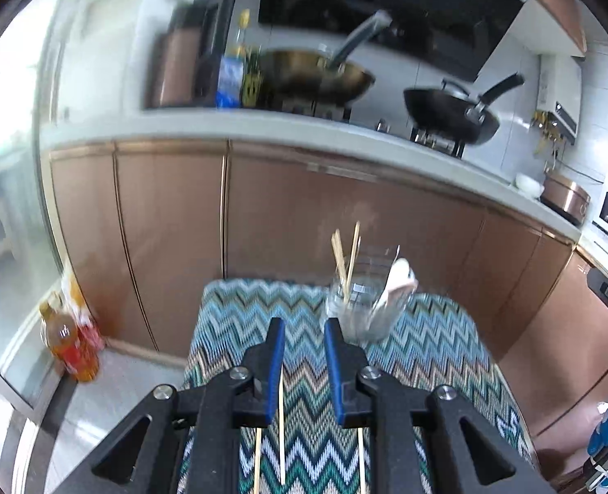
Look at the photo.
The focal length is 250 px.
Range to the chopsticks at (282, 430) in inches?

roughly 10.6 inches

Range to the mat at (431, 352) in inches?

roughly 16.5 inches

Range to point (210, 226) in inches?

roughly 19.0 inches

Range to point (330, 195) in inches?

roughly 18.0 inches

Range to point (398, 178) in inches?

roughly 17.3 inches

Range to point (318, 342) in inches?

roughly 16.6 inches

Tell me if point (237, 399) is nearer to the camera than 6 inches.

yes

